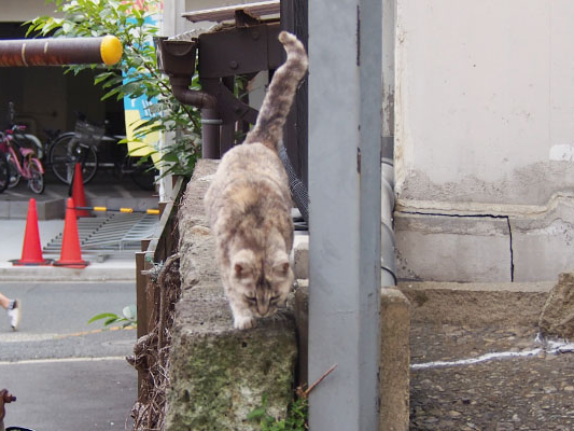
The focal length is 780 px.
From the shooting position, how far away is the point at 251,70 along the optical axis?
19.5 feet

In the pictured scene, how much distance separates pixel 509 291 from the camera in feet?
12.1

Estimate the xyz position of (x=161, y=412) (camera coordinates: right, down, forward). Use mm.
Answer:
(-506, 790, 3141)

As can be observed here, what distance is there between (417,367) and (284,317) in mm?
863

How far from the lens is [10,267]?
1134 cm

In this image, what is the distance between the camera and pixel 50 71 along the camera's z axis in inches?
836

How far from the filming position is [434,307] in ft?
12.6

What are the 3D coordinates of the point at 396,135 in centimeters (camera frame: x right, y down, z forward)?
(59, -43, 417)

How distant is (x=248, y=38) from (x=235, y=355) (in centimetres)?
392

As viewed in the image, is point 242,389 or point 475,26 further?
point 475,26

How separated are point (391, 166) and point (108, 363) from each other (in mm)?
4219

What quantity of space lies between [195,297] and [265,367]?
618 millimetres

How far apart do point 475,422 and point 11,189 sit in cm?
1672

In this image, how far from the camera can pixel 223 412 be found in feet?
7.95

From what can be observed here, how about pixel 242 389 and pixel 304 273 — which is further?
pixel 304 273

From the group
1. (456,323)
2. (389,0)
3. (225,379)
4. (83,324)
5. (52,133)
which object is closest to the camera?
(225,379)

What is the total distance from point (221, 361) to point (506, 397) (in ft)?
3.99

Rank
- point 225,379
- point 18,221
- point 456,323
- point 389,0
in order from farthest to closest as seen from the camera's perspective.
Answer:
point 18,221, point 389,0, point 456,323, point 225,379

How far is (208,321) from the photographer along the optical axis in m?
2.58

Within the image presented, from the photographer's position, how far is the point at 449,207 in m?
4.00

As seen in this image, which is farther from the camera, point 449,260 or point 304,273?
point 449,260

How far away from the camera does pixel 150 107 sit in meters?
7.46

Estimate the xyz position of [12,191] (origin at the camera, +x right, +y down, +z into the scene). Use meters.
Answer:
(-6.19, -0.55, 17.66)
